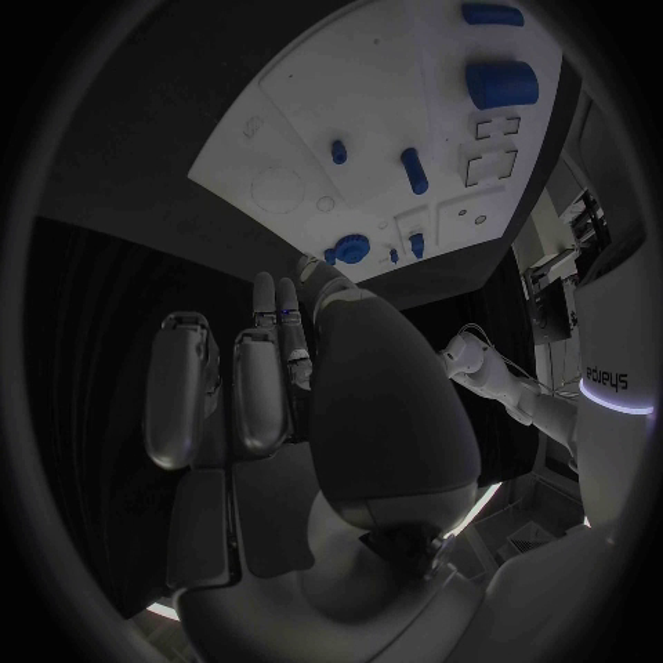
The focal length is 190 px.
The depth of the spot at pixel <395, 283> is 47.6 cm.
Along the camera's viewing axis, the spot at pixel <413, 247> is 27.9 cm out.
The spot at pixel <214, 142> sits 11.7 cm from the camera.
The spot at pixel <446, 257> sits 36.1 cm from the camera.
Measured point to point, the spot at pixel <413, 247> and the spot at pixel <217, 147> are 29.2 cm apart.
